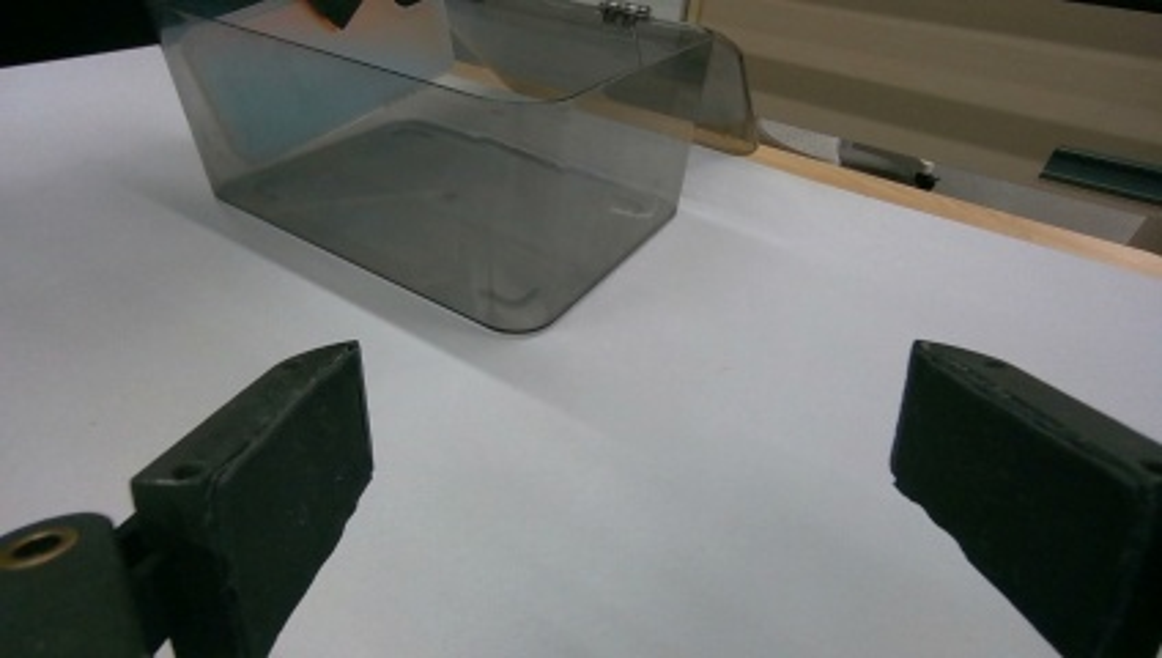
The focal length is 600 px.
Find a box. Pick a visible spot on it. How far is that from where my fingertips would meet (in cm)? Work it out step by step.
Where the fingertips would meet: at (627, 363), depth: about 11.2 cm
Box: at (453, 176), depth: about 21.9 cm
Ahead = object depth - fingertip depth = 21.9 - 11.2 = 10.7 cm
Right of the fingertips: about -5.5 cm
Down from the fingertips: about -6.2 cm
Straight-line distance = sqrt(ahead^2 + right^2 + down^2) = sqrt(10.7^2 + (-5.5)^2 + (-6.2)^2) = 13.5 cm
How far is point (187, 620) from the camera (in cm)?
6.2
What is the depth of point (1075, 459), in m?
0.065
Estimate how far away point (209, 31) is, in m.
0.250
